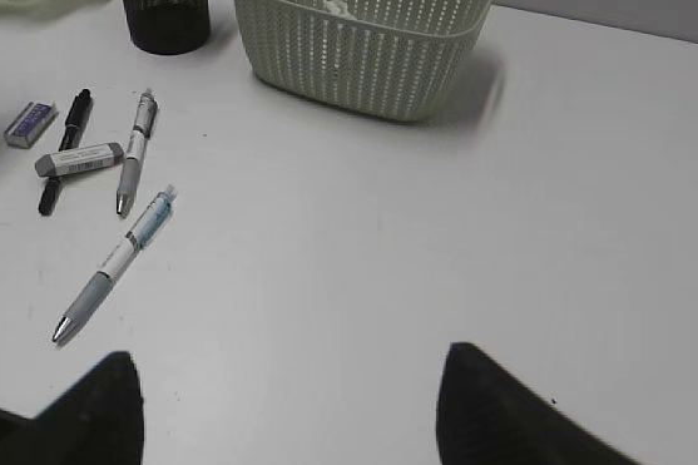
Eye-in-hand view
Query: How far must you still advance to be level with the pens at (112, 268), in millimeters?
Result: 277 mm
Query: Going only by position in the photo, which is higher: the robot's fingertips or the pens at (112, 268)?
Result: The pens at (112, 268)
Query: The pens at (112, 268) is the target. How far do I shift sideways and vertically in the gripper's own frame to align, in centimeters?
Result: Left: 11.6 cm; down: 9.7 cm
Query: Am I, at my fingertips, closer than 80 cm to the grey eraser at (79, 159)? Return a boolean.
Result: True
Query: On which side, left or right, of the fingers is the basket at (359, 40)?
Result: Right
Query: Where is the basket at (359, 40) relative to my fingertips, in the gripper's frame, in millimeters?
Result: Right: 56 mm; up: 37 mm; forward: 390 mm
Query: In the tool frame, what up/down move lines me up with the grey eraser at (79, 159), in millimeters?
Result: Down: 43 mm
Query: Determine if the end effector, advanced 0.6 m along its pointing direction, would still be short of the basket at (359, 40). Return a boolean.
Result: False
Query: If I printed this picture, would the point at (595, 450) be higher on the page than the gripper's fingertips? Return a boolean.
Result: False
